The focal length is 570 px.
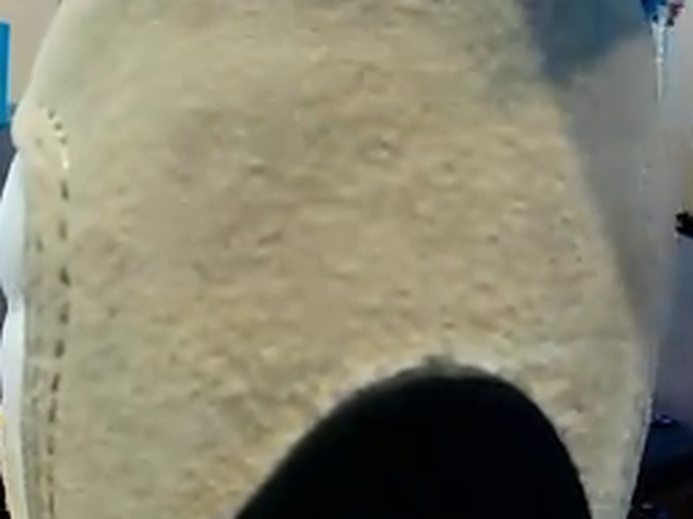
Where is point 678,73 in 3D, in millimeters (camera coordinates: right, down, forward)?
(1776, -905, 2502)

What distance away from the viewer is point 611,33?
0.052 m

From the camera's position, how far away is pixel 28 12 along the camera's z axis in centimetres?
200.7

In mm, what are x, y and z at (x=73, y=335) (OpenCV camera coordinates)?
(-24, 7, 45)

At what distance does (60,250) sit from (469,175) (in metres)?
0.037

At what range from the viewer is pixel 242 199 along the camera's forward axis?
45 mm

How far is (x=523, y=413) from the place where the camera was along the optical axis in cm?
4.7

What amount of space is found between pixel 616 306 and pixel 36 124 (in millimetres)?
61

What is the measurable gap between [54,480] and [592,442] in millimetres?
52

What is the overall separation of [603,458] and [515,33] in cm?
4.3

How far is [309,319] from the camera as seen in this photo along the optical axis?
4.6cm

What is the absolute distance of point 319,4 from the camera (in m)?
0.046

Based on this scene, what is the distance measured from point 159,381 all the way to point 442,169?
3.0 centimetres

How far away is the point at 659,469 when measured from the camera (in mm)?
73

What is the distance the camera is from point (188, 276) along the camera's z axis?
0.045 meters

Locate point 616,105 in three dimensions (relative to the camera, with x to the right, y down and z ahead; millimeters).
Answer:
(29, -15, 53)

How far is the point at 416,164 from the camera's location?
1.84 inches
